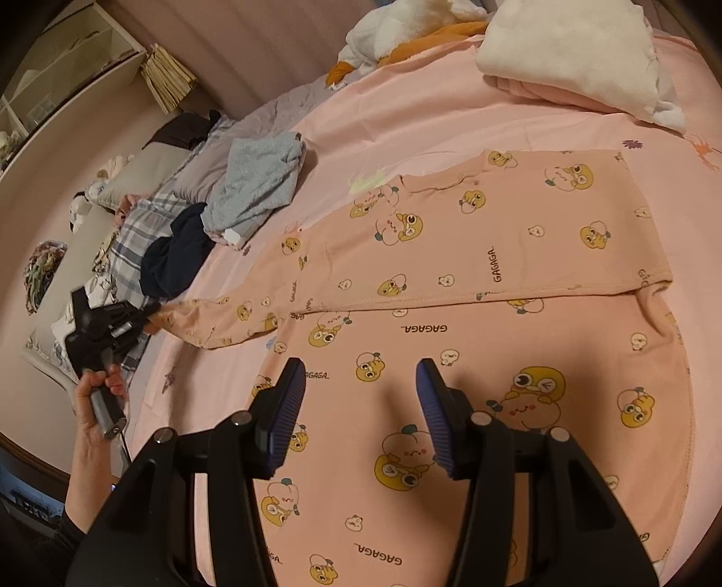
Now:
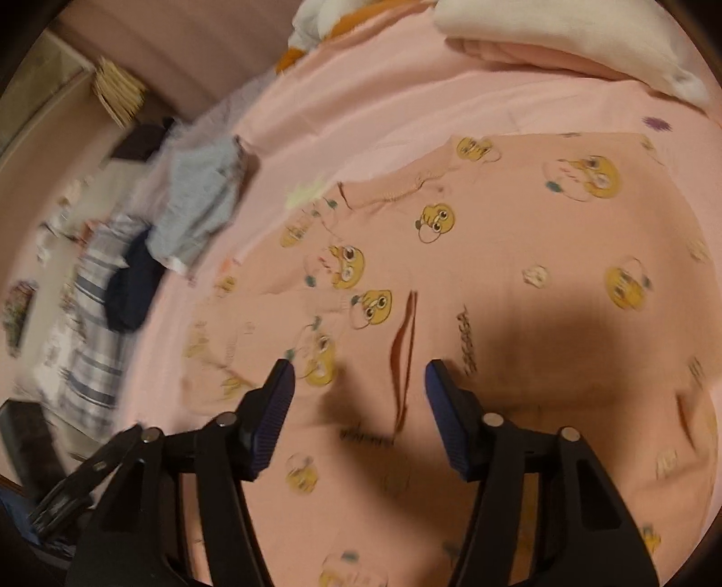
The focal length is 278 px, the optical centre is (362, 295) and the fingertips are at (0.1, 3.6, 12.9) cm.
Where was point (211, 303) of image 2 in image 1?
[274, 260]
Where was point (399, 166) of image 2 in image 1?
[445, 168]
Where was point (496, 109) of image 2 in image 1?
[517, 132]
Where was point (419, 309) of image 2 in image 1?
[461, 251]
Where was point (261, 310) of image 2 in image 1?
[332, 259]
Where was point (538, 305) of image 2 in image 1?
[538, 245]
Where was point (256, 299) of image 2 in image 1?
[327, 252]
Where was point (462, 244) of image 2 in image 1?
[490, 213]
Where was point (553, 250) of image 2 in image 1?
[547, 217]
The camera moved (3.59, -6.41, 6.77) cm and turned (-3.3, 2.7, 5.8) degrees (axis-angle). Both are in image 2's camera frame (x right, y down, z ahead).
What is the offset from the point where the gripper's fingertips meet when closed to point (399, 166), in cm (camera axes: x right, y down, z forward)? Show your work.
Same point in image 1: (445, 168)
Lens distortion: too large to triangulate
Estimated depth ≈ 21.2 cm
Right of the camera ≈ 3.0 cm
Down from the camera ≈ -10.7 cm
From the fingertips = (right, down, depth) - fingertips = (3.0, -10.7, 21.2) - (0.1, 3.6, 12.9) = (2.9, -14.3, 8.3) cm
If I closed now, would that point be between the fingertips? no
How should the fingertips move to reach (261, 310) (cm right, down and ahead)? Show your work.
Same point in image 1: (332, 259)
Lens distortion: small
Corrected for the turn = (332, 259) rotated by (3.3, -2.7, -5.8) degrees = (314, 246)
Disparity in y = 246 - 310 = -64 px
Pixels from centre = 246 - 295 = -49 px
Depth = (focal length * move down - pixels from centre * move ahead) / disparity = (278 * (-6.41) - (-49) * 6.77) / (-64) = (-1781.98 - (-331.73)) / (-64) = -1450.25 / (-64) = 22.7 cm
Right of the camera ≈ -8.7 cm
Down from the camera ≈ 1.3 cm
From the fingertips = (right, down, depth) - fingertips = (-8.7, 1.3, 22.7) - (0.1, 3.6, 12.9) = (-8.8, -2.3, 9.8) cm
If I closed now, would that point be between the fingertips? no
